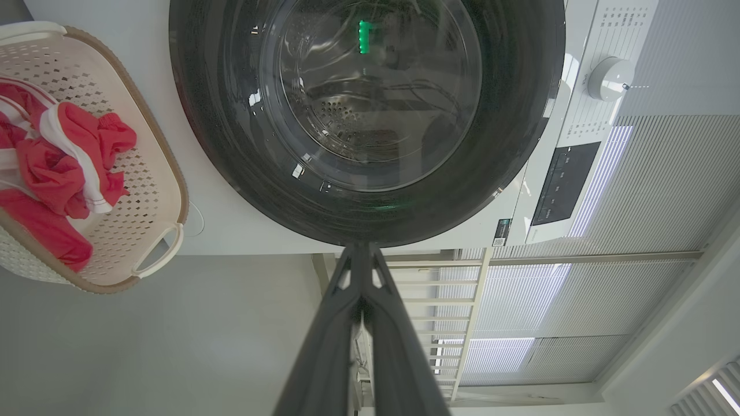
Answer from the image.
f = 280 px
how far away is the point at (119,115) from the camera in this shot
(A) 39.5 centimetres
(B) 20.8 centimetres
A
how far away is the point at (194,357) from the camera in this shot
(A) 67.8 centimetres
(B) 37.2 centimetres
A
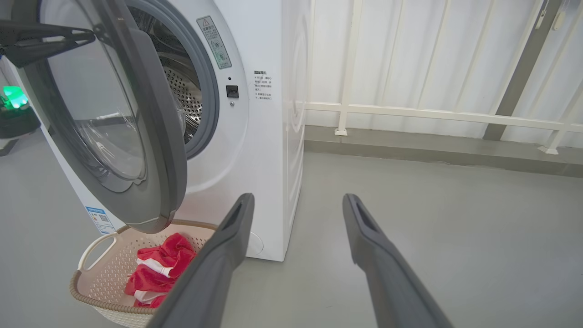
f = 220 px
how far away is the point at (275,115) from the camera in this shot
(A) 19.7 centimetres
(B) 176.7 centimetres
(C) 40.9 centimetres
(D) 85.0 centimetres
C
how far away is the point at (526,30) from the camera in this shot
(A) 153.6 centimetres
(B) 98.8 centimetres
B
